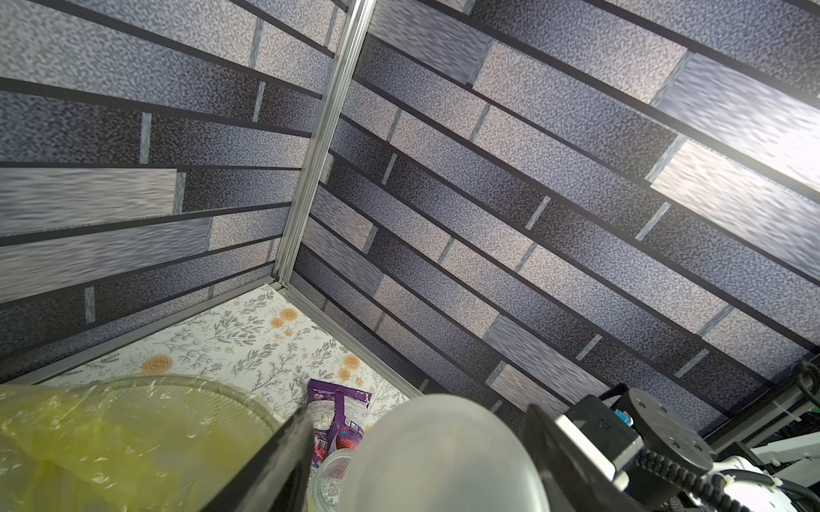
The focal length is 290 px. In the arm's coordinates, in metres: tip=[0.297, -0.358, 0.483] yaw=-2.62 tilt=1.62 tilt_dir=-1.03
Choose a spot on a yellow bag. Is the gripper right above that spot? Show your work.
Yellow bag: at (146, 441)
Spot straight below the gripper: (414, 417)
Gap right in the picture ≈ -0.144 m
Gap up in the picture ≈ 0.092 m, after correcting for the viewing angle (in raw pixels, the point is below the landing spot)
Picture right, in the arm's axes = (cos(yaw), sin(yaw)) = (cos(-2.62), sin(-2.62)) = (-0.867, -0.498)
Picture up, in the arm's axes = (-sin(yaw), cos(yaw)) = (0.498, -0.867)
Move = gap right * picture right + gap up * picture up = -0.144 * (-0.867, -0.498) + 0.092 * (0.498, -0.867) = (0.171, -0.008) m
Goal = tip + move = (0.297, -0.358) + (0.171, -0.008) = (0.468, -0.366) m
Distance to move = sqrt(0.171^2 + (-0.008)^2) = 0.171 m
Lined up (within 0.02 m)? 0.171 >= 0.02, so no
